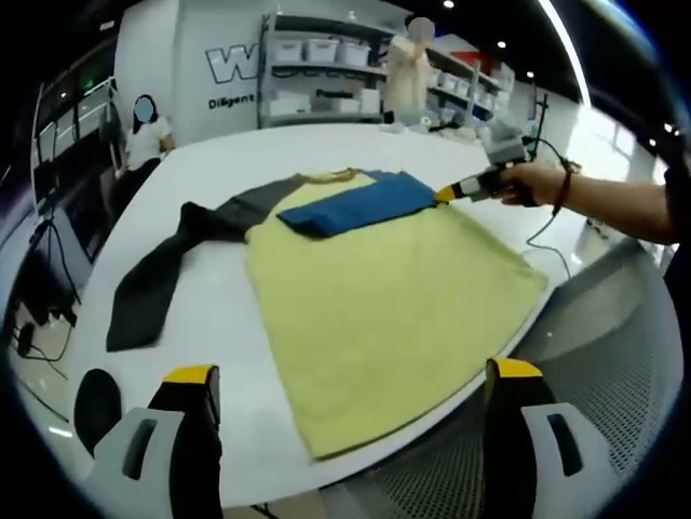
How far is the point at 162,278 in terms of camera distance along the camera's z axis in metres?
0.201

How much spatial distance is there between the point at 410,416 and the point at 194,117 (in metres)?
2.831

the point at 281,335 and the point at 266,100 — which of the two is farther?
the point at 266,100

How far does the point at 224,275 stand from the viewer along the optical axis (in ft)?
0.746

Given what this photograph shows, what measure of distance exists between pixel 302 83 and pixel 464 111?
8.794 feet

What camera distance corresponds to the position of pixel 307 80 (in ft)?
6.834

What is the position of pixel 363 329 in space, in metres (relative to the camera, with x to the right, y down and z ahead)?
(0.011, 0.061, 0.195)

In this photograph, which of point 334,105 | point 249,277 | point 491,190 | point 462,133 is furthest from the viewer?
point 334,105

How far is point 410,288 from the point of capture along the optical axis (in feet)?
0.773

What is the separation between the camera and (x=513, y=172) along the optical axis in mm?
260

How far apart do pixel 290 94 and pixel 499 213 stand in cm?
232.7

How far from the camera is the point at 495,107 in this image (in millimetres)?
3086

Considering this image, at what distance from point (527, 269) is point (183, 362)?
0.444 m

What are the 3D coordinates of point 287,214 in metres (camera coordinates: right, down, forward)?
(-0.090, -0.063, 0.315)

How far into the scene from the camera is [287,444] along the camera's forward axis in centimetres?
11.4

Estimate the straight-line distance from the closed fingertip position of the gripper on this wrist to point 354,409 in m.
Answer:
0.060

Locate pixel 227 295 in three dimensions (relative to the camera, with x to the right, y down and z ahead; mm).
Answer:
(-125, 37, 208)

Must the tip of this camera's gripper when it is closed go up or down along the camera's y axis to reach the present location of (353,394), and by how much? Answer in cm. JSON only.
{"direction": "down", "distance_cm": 5.0}

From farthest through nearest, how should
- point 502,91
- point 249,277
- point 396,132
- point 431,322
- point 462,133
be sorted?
point 502,91 > point 462,133 > point 396,132 > point 249,277 > point 431,322

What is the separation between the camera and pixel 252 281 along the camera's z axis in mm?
225

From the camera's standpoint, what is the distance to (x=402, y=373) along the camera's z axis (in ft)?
0.539

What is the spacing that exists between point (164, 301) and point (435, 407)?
0.922 ft

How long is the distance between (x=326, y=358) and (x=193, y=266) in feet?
0.637

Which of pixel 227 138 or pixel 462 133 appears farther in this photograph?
pixel 462 133

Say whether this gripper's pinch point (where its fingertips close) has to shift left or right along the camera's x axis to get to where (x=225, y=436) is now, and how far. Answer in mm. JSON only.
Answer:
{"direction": "left", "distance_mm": 88}

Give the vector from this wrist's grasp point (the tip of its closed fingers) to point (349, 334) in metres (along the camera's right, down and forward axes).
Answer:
(0.001, 0.014, 0.066)

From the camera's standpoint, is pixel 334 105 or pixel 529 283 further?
pixel 334 105
